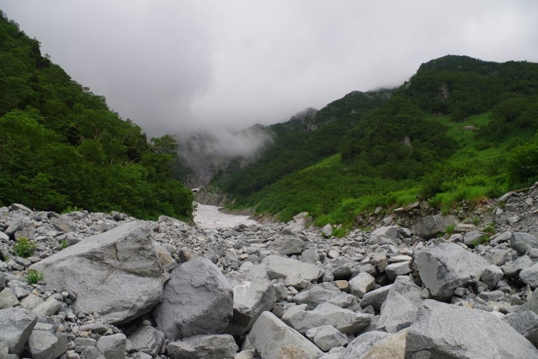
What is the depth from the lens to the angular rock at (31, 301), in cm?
516.8
